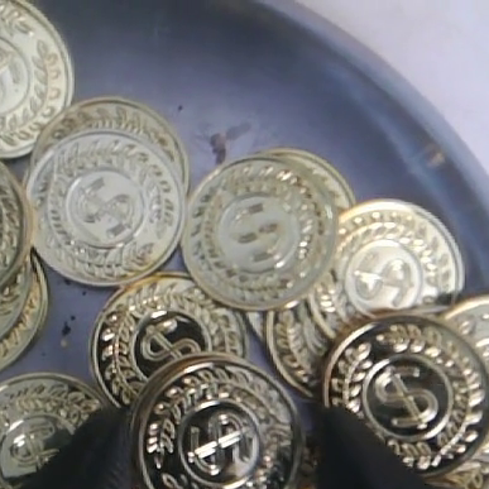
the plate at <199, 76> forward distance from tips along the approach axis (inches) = 1.8
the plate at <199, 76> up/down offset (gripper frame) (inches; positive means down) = -2.6
